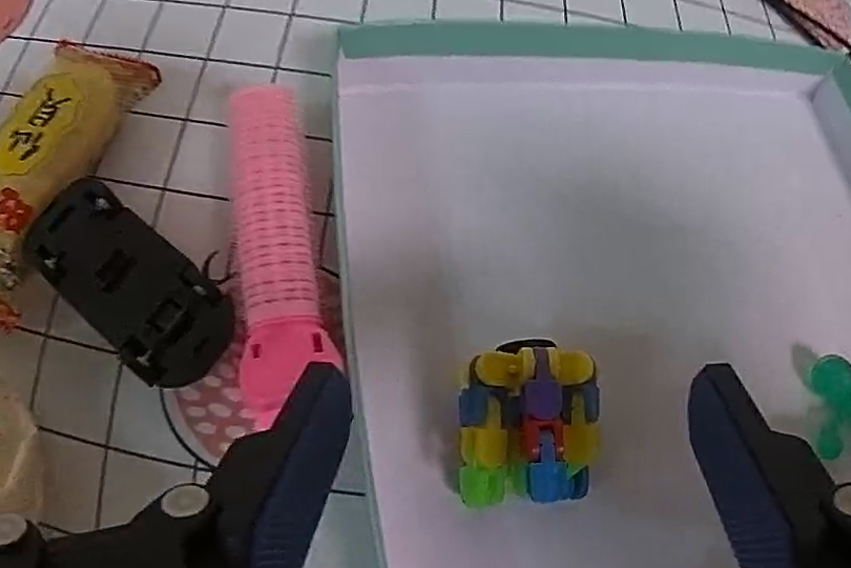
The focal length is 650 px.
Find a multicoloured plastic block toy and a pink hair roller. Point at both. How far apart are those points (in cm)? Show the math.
Multicoloured plastic block toy: pixel (532, 394), depth ≈ 15.3 cm
Pink hair roller: pixel (287, 338), depth ≈ 15.9 cm
Gap in the image plane ≈ 6.4 cm
Depth gap = 15.9 - 15.3 = 0.6 cm
Distance = √(gap in the image plane² + depth gap²) = √(6.4² + 0.6²) = 6.4 cm
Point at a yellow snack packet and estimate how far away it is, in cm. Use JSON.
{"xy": [65, 119], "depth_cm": 17.0}
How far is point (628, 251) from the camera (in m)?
0.225
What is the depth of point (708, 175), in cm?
25.0
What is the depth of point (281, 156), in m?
0.186
